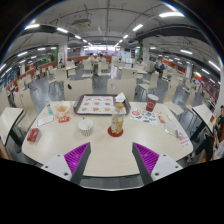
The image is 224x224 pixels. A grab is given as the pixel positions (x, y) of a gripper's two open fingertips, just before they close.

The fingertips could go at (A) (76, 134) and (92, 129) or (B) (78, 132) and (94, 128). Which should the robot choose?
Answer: B

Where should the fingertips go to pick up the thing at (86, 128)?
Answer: [[78, 130], [94, 127]]

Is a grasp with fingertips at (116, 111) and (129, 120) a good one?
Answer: No

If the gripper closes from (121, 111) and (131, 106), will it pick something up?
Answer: No

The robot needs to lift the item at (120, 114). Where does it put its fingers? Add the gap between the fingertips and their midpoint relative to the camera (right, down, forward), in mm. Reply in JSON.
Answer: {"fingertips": [[111, 108], [125, 112]], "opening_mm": 69, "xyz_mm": [28, -6, 404]}

